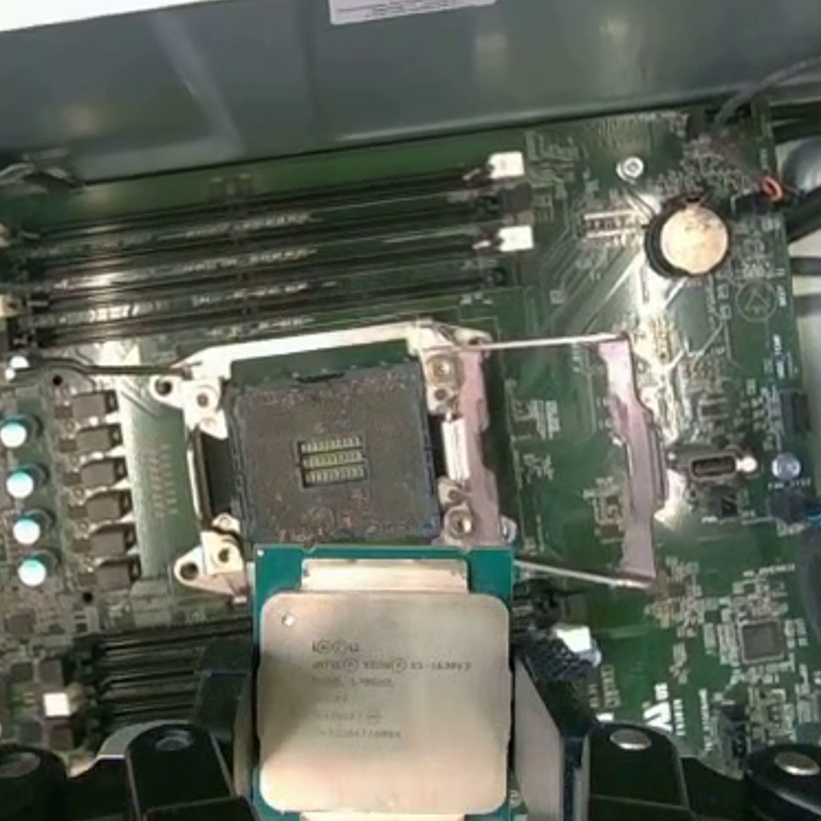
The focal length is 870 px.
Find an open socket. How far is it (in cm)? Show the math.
Pixel: (331, 461)
Edge pixels: (190, 475), (483, 437)
Span in pixels = √((483 - 190)² + (475 - 437)²) = 295 px
Physical span ≈ 8.6 cm
Distance = focal length · physical span / span in pixels = 870 · 8.6 / 295 = 25.4 cm
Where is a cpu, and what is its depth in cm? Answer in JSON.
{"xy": [384, 703], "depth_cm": 14.3}
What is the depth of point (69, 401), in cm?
26.3
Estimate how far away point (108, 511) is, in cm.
25.8
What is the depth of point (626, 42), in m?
0.193
